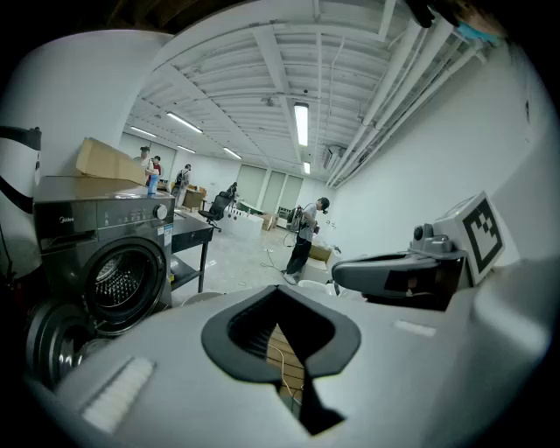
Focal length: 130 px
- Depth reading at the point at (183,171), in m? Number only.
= 3.69
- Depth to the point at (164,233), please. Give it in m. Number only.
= 0.53
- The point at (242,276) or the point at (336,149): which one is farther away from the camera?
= point at (336,149)
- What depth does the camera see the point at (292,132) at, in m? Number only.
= 2.38
